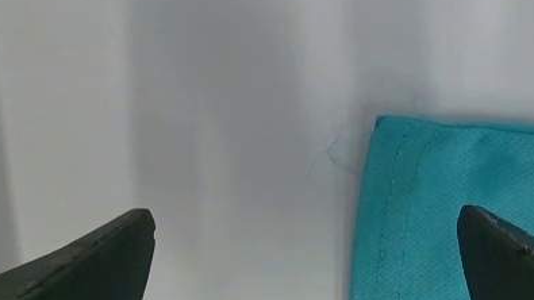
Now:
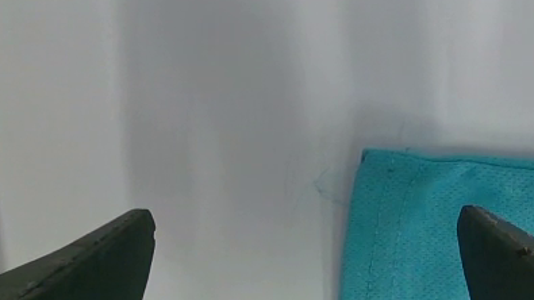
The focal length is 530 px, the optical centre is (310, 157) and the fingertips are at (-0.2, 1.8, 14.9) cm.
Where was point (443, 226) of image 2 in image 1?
[457, 194]
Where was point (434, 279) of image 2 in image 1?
[446, 248]
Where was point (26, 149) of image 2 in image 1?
[41, 141]
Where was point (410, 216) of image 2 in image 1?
[423, 184]
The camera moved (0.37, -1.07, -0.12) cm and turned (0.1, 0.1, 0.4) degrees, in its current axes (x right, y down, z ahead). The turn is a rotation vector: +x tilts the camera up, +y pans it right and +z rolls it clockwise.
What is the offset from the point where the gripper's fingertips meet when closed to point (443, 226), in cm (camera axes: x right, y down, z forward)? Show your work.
Match in image 1: (457, 194)
Lens distortion: small
Without the rotation = (457, 194) rotated by (-0.1, -0.1, -0.4) degrees = (456, 194)
Shift in y = 194 - 226 = -32 px
Pixels from centre = 194 - 157 = 37 px
Depth = (focal length × move down - pixels from centre × move ahead) / shift = (530 × (-1.07) - 37 × (-0.12)) / (-32) = (-567.1 - (-4.44)) / (-32) = -562.66 / (-32) = 17.6 cm
Right of the camera = (x - centre x) × depth / focal length = (443 - 310) × 17.6 / 530 = 4.4 cm
Down from the camera = (y - centre y) × depth / focal length = (226 - 157) × 17.6 / 530 = 2.3 cm
From the fingertips = (right, down, depth) - fingertips = (4.4, 2.3, 17.6) - (-0.2, 1.8, 14.9) = (4.6, 0.5, 2.7) cm
Would the fingertips close on that exact spot? no
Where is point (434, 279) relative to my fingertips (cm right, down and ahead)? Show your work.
Match in image 1: (446, 248)
Lens distortion: small
Without the rotation = (446, 248) rotated by (-0.1, -0.1, -0.4) degrees = (446, 248)
Shift in y = 248 - 279 = -31 px
Pixels from centre = 248 - 157 = 91 px
Depth = (focal length × move down - pixels from centre × move ahead) / shift = (530 × (-1.07) - 91 × (-0.12)) / (-31) = (-567.1 - (-10.92)) / (-31) = -556.18 / (-31) = 17.9 cm
Right of the camera = (x - centre x) × depth / focal length = (434 - 310) × 17.9 / 530 = 4.2 cm
Down from the camera = (y - centre y) × depth / focal length = (279 - 157) × 17.9 / 530 = 4.1 cm
From the fingertips = (right, down, depth) - fingertips = (4.2, 4.1, 17.9) - (-0.2, 1.8, 14.9) = (4.4, 2.3, 3.0) cm
Would the fingertips close on that exact spot? no
